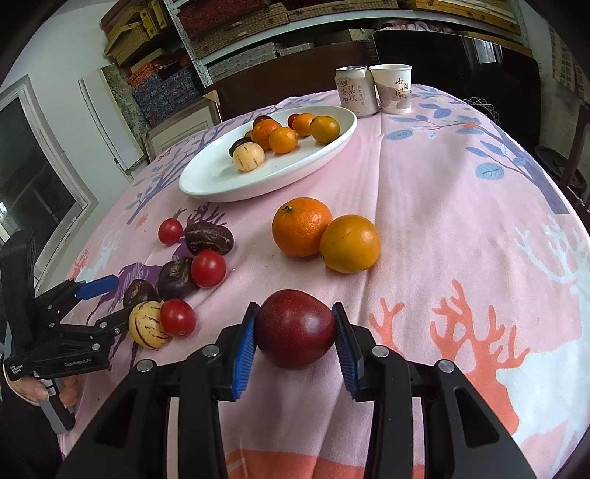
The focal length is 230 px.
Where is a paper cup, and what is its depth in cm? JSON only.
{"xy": [395, 88], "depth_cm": 26.2}
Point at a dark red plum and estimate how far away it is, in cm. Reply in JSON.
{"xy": [295, 326], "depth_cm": 9.5}
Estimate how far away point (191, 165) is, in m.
0.310
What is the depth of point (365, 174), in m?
0.216
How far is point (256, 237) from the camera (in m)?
0.202
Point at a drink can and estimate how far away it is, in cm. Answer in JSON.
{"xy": [356, 90], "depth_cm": 28.8}
